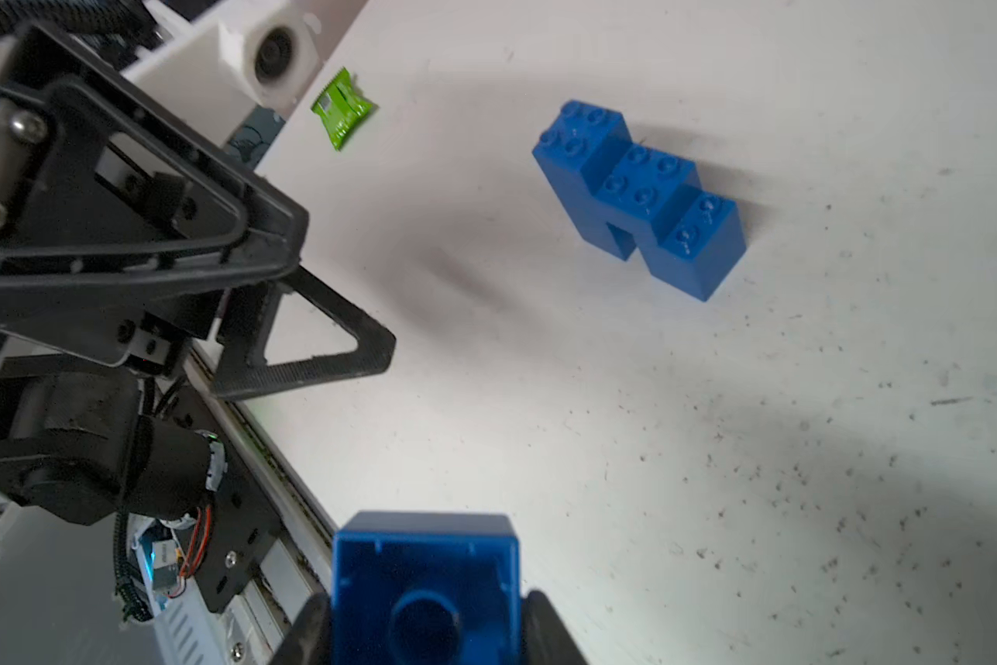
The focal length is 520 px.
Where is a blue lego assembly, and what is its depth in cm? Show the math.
Location: (632, 194)
Edges: (540, 135), (734, 265)
Size in pixels = √((734 - 540)² + (265 - 135)²) = 234 px
Physical size ≈ 10.8 cm
Distance from the camera = focal length × physical size / size in pixels = 520 × 10.8 / 234 = 24.0 cm
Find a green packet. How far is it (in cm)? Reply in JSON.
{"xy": [343, 107], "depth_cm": 52.1}
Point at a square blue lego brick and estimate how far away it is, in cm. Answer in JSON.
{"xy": [699, 253], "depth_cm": 23.1}
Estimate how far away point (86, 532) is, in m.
0.486
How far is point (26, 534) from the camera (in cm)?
55.2
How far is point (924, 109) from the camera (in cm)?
23.7
